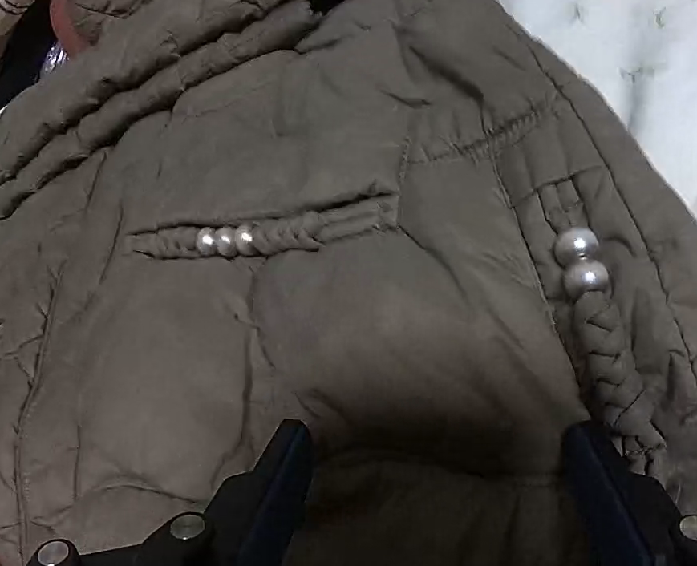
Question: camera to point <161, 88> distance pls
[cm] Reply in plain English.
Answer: Point <161, 88> appears at a camera distance of 30.7 centimeters.

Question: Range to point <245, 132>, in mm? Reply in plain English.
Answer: The distance between the lens and point <245, 132> is 229 millimeters.

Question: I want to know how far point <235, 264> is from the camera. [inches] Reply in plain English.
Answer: The depth of point <235, 264> is 7.3 inches.

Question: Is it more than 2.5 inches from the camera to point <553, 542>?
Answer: yes

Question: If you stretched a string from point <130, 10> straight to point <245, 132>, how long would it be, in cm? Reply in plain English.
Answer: Point <130, 10> and point <245, 132> are 43.6 centimeters apart.

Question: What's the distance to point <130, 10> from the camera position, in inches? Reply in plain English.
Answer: In camera coordinates, point <130, 10> has a depth of 19.6 inches.

